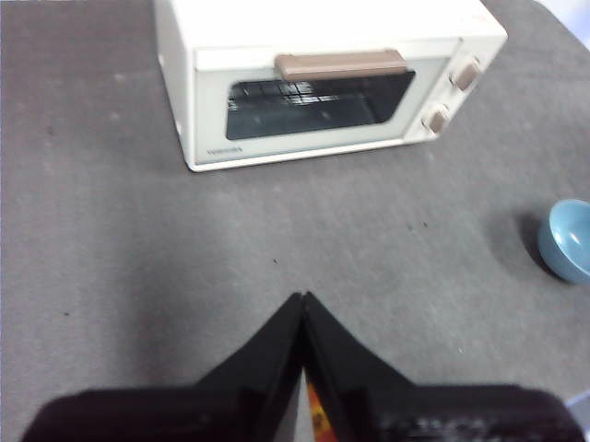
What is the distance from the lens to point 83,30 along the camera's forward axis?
2.035 feet

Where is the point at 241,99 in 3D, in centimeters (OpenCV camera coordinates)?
(-6.1, -12.5, 43.0)

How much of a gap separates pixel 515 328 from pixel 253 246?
331 mm

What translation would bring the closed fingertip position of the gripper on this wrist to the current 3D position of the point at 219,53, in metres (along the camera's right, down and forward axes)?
(-0.073, -0.177, 0.246)

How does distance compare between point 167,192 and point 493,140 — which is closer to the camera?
point 167,192

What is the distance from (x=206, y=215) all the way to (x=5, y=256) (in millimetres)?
207

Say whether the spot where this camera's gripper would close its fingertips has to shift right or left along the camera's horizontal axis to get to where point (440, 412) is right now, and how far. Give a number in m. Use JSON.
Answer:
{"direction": "right", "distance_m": 0.016}

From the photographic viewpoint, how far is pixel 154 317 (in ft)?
1.400

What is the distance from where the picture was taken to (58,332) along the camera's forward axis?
401 mm

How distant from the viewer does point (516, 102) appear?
75.1 centimetres

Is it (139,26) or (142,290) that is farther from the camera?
(139,26)

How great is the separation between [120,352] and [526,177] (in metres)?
0.613

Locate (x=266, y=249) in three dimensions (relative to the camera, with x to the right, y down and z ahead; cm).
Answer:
(-4.2, 3.3, 49.5)

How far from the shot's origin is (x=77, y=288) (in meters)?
0.427

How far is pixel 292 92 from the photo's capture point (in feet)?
1.467

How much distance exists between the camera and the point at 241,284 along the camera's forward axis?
0.465 meters

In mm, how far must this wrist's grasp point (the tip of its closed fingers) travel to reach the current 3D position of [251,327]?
334

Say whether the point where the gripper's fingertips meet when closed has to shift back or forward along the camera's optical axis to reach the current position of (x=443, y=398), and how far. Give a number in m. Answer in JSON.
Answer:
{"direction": "back", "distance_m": 0.068}

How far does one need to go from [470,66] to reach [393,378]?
49.7 cm

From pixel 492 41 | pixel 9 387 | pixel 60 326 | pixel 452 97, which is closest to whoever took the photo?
pixel 9 387

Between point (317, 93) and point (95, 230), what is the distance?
287mm

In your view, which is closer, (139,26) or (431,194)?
(431,194)

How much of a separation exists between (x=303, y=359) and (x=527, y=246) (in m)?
0.559

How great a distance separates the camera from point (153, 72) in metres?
0.606

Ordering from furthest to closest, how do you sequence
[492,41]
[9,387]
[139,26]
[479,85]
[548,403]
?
1. [479,85]
2. [139,26]
3. [492,41]
4. [9,387]
5. [548,403]

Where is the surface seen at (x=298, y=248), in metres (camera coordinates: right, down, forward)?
(-0.004, 0.032, 0.505)

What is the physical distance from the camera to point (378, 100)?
50.6 cm
